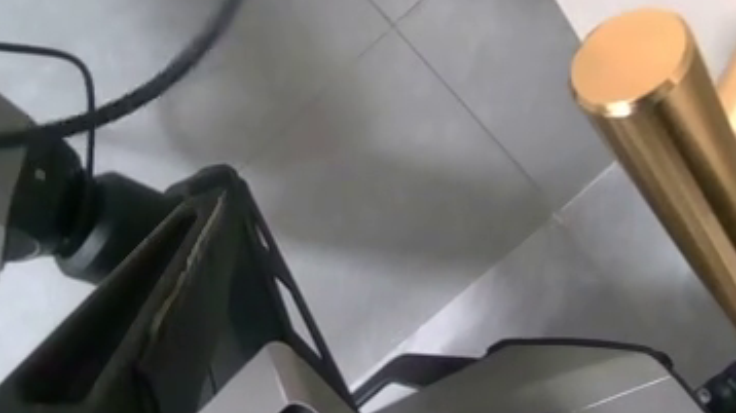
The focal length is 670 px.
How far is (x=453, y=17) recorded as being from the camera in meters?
0.644

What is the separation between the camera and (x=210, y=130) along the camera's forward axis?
0.682m

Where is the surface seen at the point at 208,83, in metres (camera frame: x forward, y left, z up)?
(0.646, 0.144, 0.114)

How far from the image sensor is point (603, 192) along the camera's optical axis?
88.6 centimetres

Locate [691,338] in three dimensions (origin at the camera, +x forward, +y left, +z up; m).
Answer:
(0.745, -0.380, -0.155)

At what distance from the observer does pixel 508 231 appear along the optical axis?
882mm

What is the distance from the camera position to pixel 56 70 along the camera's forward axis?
62.5 centimetres

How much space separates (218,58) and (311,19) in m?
0.091

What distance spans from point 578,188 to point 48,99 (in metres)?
0.601

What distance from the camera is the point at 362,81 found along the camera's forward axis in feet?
2.210

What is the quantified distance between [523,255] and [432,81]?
352 millimetres

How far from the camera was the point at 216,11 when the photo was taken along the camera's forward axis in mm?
605

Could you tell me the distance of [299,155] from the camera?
72.4 centimetres

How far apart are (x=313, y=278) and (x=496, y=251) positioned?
247mm

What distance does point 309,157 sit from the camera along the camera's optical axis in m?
0.728

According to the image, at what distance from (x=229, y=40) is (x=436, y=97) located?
0.215m

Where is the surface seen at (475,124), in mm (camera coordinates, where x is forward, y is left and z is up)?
(744, -122, 92)

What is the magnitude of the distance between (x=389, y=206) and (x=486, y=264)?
0.650 feet
